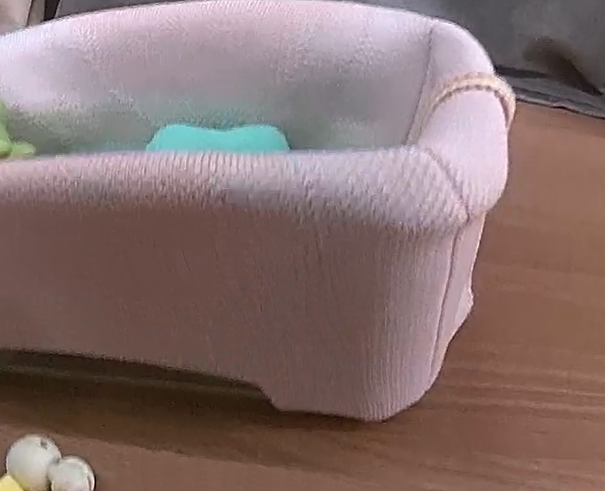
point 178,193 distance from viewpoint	13.0 cm
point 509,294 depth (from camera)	26.2 cm
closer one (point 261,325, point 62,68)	point 261,325
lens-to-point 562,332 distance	24.2 cm
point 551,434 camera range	19.7 cm
